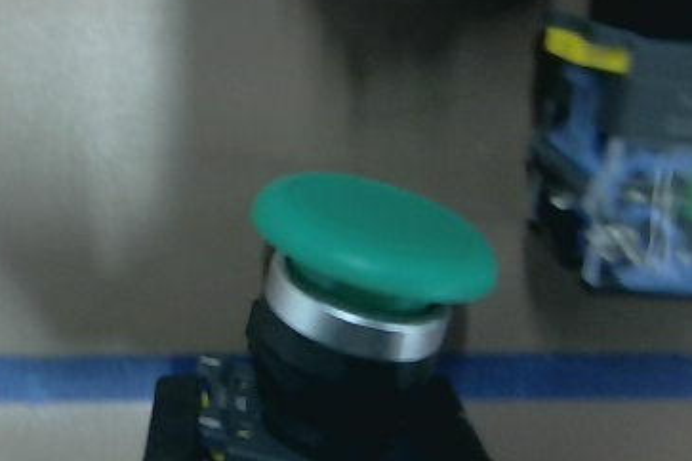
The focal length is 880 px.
Need to know how long the green-capped push-button at (376, 244) is before moving on. I need it in inches.
About 1.5 in.
What's the camera depth reading for the green-capped push-button at (376, 244) in inches?
Roughly 5.2 in.
